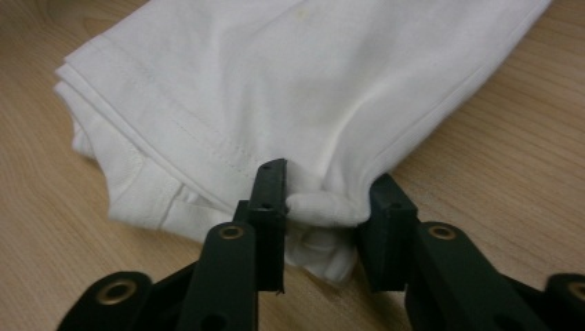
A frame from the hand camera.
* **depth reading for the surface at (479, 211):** 104 mm
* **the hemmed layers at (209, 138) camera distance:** 104 mm
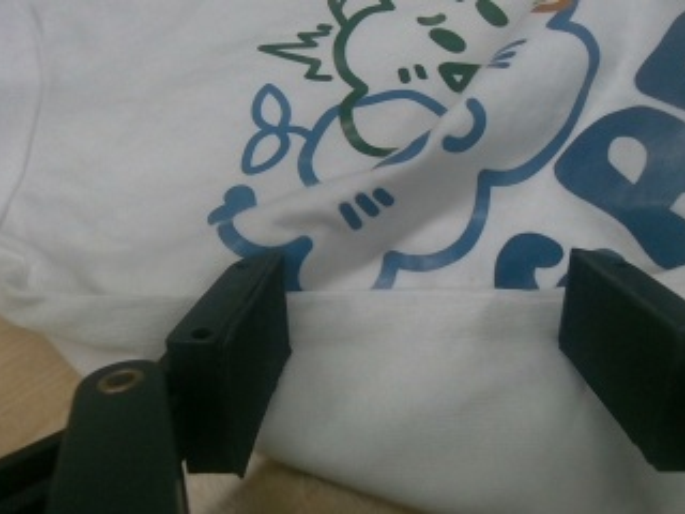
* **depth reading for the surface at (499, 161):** 118 mm
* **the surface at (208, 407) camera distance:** 71 mm
